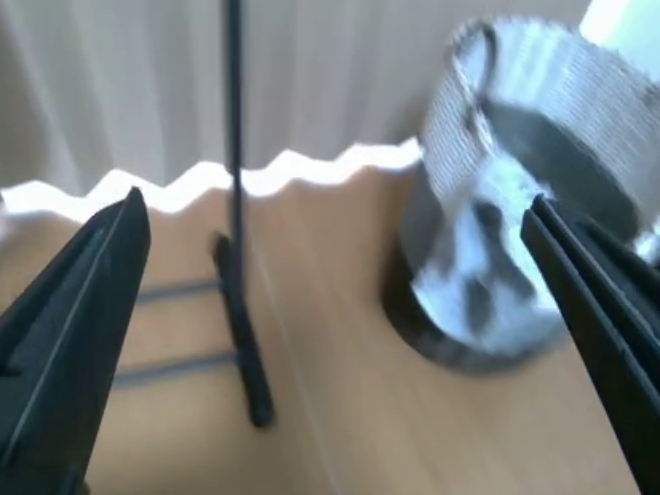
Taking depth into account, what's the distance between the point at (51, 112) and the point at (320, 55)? 0.501 m
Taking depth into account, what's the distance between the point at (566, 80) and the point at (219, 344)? 0.681 m
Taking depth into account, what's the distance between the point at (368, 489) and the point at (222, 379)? 0.259 m
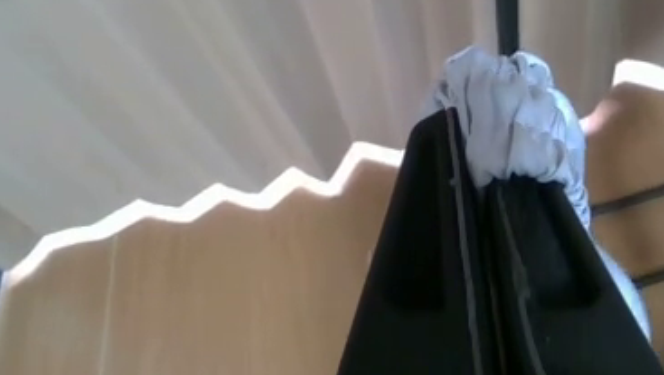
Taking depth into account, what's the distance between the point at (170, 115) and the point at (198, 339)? 0.430 m
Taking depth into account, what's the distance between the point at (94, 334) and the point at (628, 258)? 1.029 m
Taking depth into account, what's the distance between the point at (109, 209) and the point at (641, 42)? 1.070 m
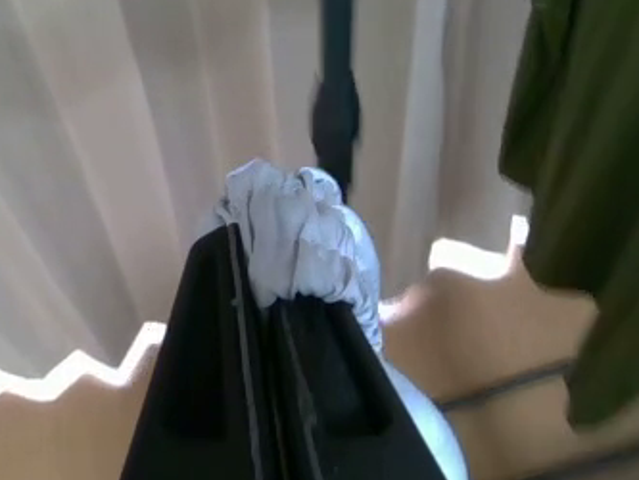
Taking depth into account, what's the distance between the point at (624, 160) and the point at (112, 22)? 0.486 m
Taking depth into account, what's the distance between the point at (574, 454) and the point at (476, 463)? 0.151 m
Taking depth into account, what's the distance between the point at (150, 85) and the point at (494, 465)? 0.794 m
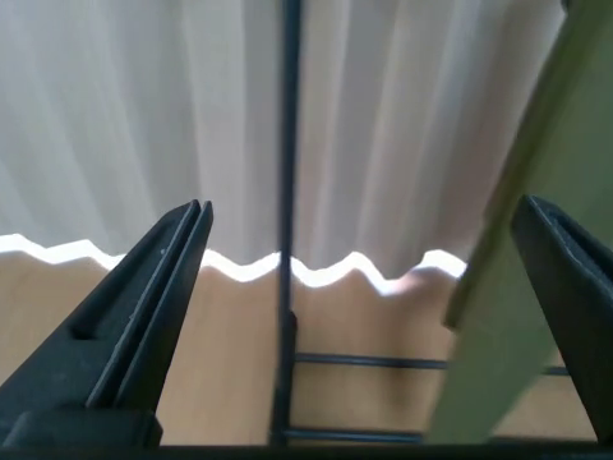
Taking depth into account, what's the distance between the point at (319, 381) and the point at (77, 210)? 0.679 m
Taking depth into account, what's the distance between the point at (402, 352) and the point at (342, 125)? 0.485 m
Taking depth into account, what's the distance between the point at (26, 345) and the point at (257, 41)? 0.756 m
